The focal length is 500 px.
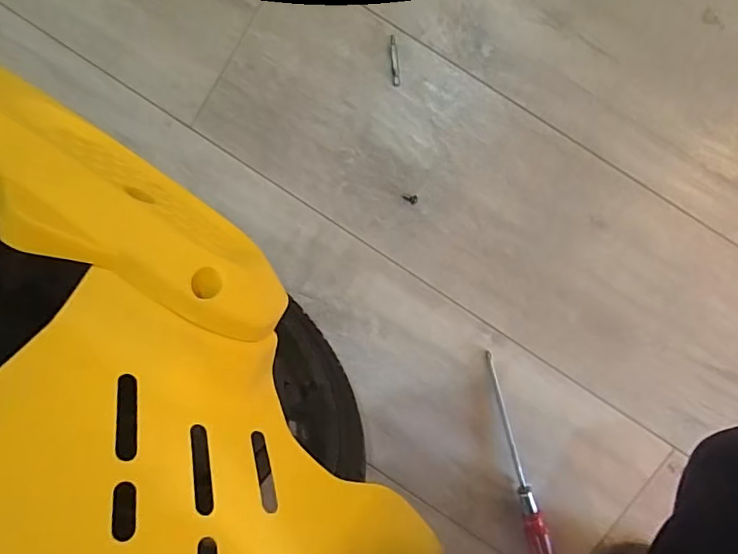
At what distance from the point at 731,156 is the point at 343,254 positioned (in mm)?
388

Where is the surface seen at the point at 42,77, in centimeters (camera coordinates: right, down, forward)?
(-34.4, -21.0, 52.3)

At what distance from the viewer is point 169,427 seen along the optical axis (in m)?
0.242

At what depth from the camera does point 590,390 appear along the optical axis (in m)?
0.514

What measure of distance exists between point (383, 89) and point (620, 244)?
0.283 metres

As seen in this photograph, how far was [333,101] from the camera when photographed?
1.670ft

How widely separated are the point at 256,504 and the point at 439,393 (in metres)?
0.316

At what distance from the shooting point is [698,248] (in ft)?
1.605

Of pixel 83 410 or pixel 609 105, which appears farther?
pixel 609 105

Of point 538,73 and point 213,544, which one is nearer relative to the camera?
point 213,544

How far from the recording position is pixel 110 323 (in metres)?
0.248

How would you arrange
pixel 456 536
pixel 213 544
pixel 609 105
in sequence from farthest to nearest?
pixel 456 536 → pixel 609 105 → pixel 213 544

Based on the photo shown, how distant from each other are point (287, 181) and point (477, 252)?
0.212 meters

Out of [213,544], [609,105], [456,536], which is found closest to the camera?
[213,544]

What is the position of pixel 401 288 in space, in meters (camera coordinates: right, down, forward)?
(0.035, 0.013, 0.523)

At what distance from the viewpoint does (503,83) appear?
49.2cm

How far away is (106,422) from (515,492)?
43.4 cm

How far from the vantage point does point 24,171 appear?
0.807 ft

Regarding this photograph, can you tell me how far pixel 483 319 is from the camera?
517 millimetres

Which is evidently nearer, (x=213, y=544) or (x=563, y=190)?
(x=213, y=544)

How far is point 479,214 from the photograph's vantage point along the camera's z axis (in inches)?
20.03

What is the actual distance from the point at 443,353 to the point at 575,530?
235mm

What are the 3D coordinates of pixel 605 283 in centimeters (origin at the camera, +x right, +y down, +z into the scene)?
(23.9, 0.7, 50.2)
